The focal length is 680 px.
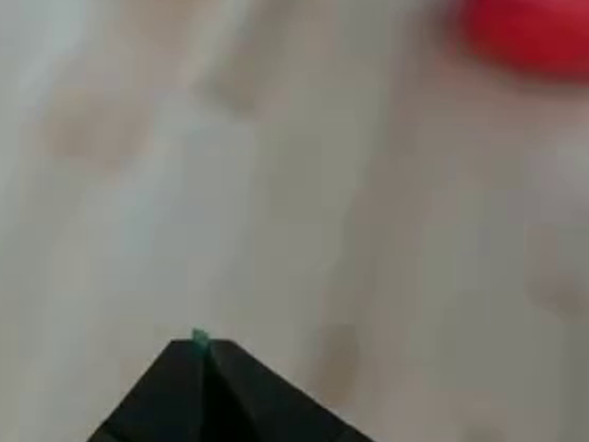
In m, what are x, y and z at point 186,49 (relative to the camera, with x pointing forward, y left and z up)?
(0.291, 0.046, 0.073)

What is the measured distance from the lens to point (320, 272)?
28.0 centimetres

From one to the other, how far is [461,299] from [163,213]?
0.131 metres

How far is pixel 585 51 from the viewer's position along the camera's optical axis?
1.102 feet

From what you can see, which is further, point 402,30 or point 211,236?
point 402,30

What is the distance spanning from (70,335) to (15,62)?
0.111m

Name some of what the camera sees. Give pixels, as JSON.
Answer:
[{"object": "thin green stem", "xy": [198, 342]}]

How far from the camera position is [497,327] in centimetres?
30.7

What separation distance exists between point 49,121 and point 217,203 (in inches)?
2.88

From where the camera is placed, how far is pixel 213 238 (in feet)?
0.872

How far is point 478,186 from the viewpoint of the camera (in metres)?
0.329

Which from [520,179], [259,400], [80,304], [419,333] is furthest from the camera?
[520,179]

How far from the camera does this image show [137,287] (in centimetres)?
24.6

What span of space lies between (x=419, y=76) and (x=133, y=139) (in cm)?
14.3

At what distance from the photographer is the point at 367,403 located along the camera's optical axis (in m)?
0.269

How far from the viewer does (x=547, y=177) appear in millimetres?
348

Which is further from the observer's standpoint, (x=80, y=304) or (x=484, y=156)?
(x=484, y=156)

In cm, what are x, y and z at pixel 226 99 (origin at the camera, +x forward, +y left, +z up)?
(29.0, 3.0, 5.1)
